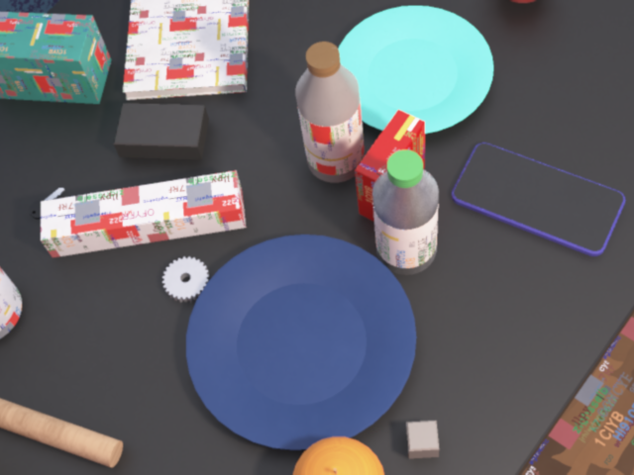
**Length of the straight line joining the spot at pixel (487, 188) and the bottle @ (330, 115)? I need it in m. No need to be exact.**
0.19 metres.

**Depth to the phone @ (539, 199), please. I need it in m. No need to be exact.**
1.01 metres.

**Estimate depth: the bottle @ (330, 115). I need it in m. No need to be exact.**
0.94 metres.

**Which object, the cube @ (422, 439) or the plate @ (418, 66), has more distance to the camera?**
The plate.

